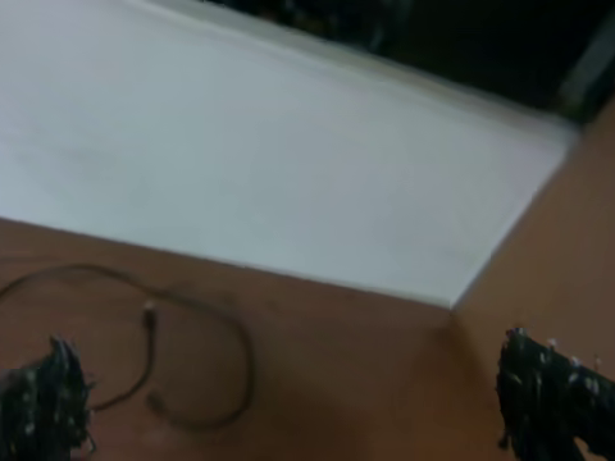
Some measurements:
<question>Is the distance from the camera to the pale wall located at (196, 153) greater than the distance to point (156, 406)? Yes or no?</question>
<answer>Yes.</answer>
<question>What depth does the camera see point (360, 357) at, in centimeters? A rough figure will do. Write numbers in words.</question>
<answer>Sixty-six centimetres.</answer>
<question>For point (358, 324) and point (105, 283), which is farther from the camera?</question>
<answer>Point (358, 324).</answer>
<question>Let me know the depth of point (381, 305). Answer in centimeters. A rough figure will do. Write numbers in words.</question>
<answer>Seventy-nine centimetres.</answer>
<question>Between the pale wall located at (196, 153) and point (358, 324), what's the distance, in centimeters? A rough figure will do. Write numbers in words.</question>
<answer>Thirty-nine centimetres.</answer>
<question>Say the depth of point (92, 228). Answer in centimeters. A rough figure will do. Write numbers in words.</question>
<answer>Sixty-four centimetres.</answer>
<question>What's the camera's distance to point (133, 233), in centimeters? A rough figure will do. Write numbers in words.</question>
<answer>Sixty-five centimetres.</answer>
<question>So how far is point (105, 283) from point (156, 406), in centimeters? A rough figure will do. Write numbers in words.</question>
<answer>Twenty-one centimetres.</answer>
